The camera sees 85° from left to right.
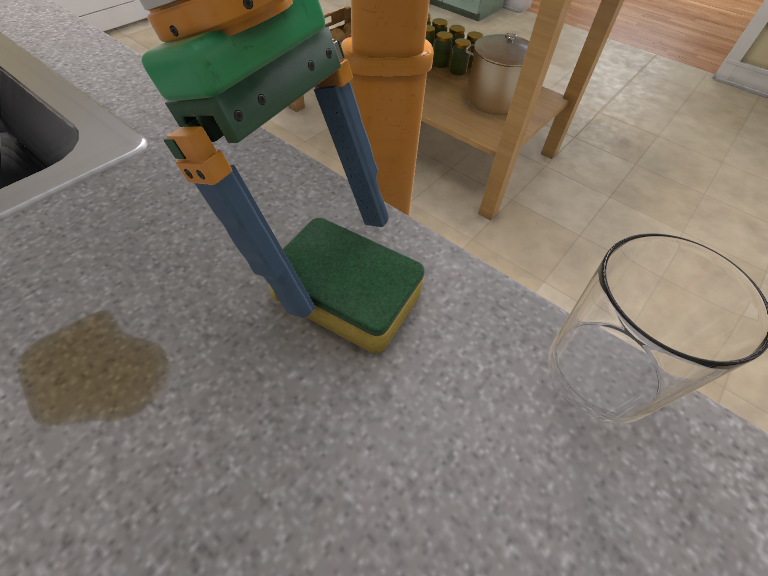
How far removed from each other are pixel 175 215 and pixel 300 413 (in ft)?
0.69

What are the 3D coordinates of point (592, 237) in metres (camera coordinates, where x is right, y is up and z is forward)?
(0.814, 0.197, 1.636)

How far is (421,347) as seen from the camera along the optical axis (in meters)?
0.29

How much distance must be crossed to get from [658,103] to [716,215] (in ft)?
2.87

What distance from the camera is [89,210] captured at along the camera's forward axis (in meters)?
0.35

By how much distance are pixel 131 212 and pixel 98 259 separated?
0.05 metres

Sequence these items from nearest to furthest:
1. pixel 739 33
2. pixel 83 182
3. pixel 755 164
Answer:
pixel 83 182
pixel 755 164
pixel 739 33

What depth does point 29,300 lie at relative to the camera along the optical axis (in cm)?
29.7

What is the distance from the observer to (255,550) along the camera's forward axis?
213 mm

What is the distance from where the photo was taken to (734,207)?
1776 millimetres

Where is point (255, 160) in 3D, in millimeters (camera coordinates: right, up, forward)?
(-123, 122, 400)

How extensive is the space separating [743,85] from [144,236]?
3.23 meters

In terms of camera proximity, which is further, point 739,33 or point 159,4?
point 739,33

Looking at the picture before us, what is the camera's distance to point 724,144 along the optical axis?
2.05 metres

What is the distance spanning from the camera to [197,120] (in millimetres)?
191

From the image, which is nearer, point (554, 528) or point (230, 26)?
point (230, 26)

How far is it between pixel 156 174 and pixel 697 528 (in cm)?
47.1

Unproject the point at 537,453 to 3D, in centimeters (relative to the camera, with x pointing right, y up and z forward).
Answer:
(9.1, -9.8, 24.8)

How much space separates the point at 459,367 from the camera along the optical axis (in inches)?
10.99

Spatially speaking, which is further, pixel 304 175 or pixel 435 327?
pixel 304 175

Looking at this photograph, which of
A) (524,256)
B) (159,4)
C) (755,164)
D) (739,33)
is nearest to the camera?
(159,4)

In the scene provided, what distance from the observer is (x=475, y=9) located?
2.71 metres

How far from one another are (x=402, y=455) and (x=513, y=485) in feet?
0.21
